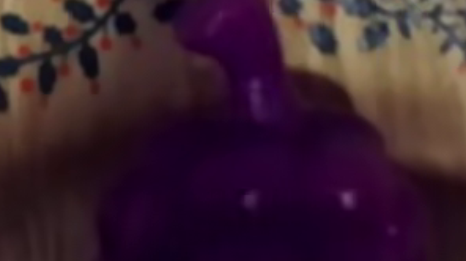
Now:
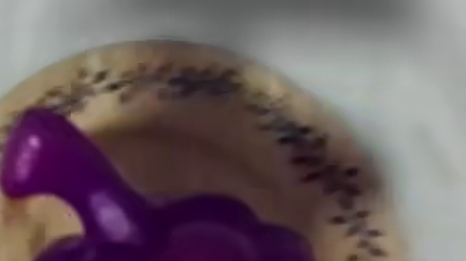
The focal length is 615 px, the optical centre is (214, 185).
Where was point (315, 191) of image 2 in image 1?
out of view
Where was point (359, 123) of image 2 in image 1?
out of view
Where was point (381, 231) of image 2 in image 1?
out of view
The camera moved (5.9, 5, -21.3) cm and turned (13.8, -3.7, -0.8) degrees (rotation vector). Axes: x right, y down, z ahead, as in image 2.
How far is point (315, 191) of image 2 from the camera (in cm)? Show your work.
In image 1: out of view, so can't triangulate
Estimated depth ≈ 32.4 cm
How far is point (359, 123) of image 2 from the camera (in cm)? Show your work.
In image 1: out of view, so can't triangulate
Estimated depth ≈ 32.5 cm
